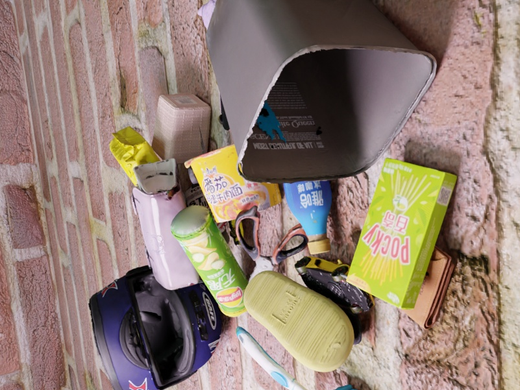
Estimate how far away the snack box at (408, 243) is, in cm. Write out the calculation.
Opposite edges: (422, 166), (378, 297)
Actual size parallel to the image plane: about 15.8 cm
Size in the image = sqrt((422 - 378)^2 + (297 - 166)^2) = 138 px
Focal length: about 600 px
Depth = focal length * actual size / size in the image = 600 * 15.8 / 138 = 68.7 cm
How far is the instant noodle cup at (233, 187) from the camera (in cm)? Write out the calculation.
Opposite edges: (225, 146), (262, 210)
Actual size parallel to the image plane: about 11.6 cm
Size in the image = sqrt((262 - 225)^2 + (210 - 146)^2) = 74 px
Depth = focal length * actual size / size in the image = 600 * 11.6 / 74 = 94.1 cm
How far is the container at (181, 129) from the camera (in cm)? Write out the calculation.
Opposite edges: (181, 93), (181, 164)
Actual size parallel to the image plane: about 13.5 cm
Size in the image = 164 - 93 = 71 px
Depth = focal length * actual size / size in the image = 600 * 13.5 / 71 = 114.1 cm
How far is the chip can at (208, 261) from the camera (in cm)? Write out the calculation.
Opposite edges: (183, 209), (241, 314)
Actual size parallel to the image plane: about 20.4 cm
Size in the image = sqrt((241 - 183)^2 + (314 - 209)^2) = 120 px
Depth = focal length * actual size / size in the image = 600 * 20.4 / 120 = 102.0 cm
